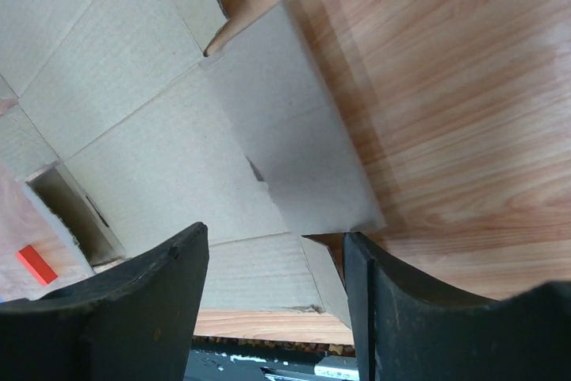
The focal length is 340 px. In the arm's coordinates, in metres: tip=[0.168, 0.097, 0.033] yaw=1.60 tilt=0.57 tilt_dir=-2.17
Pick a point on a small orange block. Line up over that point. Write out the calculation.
Small orange block: at (28, 255)
Going straight down, the gripper lands at: (291, 210)
Error right in the picture ≈ -0.344 m
Error up in the picture ≈ -0.173 m
Picture right, in the arm's axes = (cos(yaw), sin(yaw)) = (cos(1.60), sin(1.60)) = (-0.029, 1.000)
Picture up, in the arm's axes = (-sin(yaw), cos(yaw)) = (-1.000, -0.029)
Move = error right × picture right + error up × picture up = -0.344 × (-0.029, 1.000) + (-0.173) × (-1.000, -0.029) = (0.183, -0.339) m
Target = tip + move = (0.168, 0.097) + (0.183, -0.339) = (0.351, -0.242) m
Length of the move = √(0.183² + (-0.339)²) = 0.385 m
Lined up to begin with (within 0.02 m)? 0.385 ≥ 0.02, so no
